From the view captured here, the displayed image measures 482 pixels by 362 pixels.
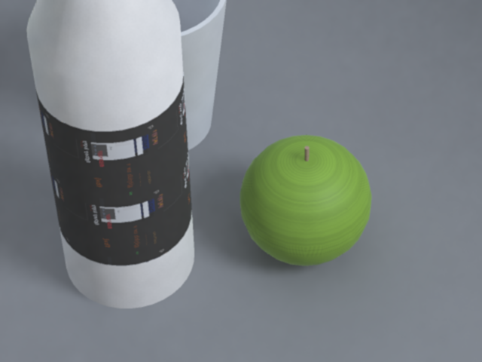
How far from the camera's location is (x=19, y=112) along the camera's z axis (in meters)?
0.955

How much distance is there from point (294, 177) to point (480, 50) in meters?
0.223

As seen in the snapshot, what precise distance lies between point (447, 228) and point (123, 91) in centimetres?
25.6

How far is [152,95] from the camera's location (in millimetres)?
733

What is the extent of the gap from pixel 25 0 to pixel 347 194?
315mm

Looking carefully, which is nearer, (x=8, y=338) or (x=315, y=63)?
(x=8, y=338)

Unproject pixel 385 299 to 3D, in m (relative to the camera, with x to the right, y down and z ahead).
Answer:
(0.083, 0.068, 0.855)

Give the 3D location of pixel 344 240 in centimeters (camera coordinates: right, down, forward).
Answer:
(5.8, 3.3, 83.6)

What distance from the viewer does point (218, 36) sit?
0.872 m

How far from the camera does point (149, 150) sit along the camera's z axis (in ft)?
2.490

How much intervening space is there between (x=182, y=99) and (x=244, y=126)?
0.180 meters

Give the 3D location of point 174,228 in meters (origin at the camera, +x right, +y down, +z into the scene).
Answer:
(-0.037, 0.026, 0.820)

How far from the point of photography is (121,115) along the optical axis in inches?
28.81

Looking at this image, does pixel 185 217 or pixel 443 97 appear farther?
pixel 443 97

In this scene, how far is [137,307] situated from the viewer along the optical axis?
2.799 feet

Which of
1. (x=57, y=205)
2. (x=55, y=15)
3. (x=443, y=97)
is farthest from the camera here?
(x=443, y=97)

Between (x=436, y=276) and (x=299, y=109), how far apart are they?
15.5cm

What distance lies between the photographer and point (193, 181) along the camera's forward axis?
36.03 inches

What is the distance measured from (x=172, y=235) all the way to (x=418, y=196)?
16.8cm

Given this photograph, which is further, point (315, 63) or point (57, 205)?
point (315, 63)

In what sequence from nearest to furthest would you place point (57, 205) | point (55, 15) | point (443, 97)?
point (55, 15)
point (57, 205)
point (443, 97)

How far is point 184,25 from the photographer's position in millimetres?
926

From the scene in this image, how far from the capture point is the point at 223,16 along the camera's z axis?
34.09 inches
